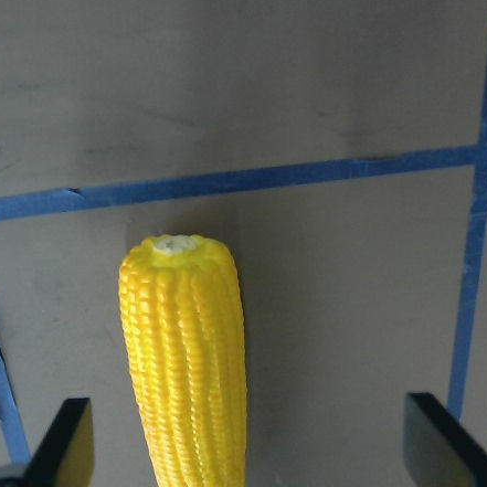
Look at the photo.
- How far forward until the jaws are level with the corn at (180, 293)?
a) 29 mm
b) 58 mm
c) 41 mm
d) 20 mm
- c
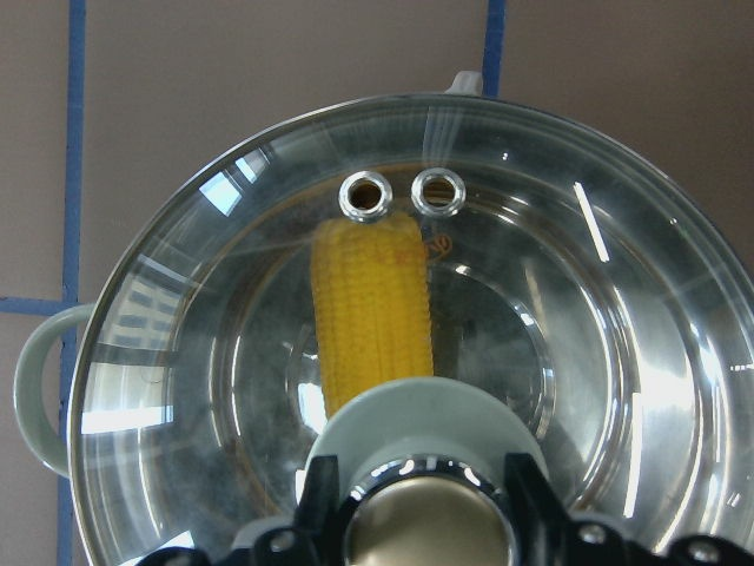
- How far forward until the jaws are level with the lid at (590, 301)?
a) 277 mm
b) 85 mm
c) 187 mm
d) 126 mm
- b
